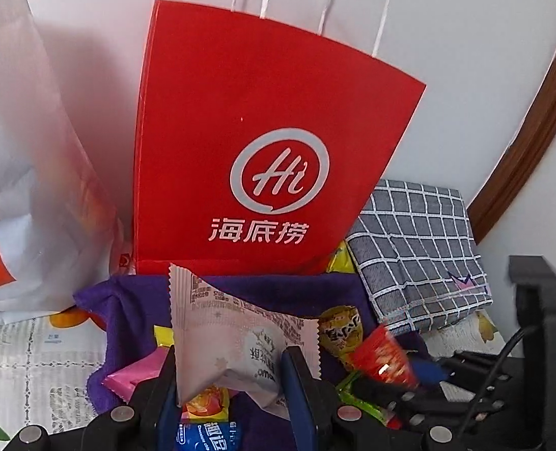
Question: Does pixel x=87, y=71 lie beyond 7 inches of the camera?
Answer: yes

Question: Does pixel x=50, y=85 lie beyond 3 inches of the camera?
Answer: yes

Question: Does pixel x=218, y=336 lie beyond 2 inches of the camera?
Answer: yes

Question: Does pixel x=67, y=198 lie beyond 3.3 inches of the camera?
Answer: yes

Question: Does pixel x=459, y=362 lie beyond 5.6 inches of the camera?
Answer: yes

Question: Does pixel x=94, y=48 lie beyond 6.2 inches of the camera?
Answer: yes

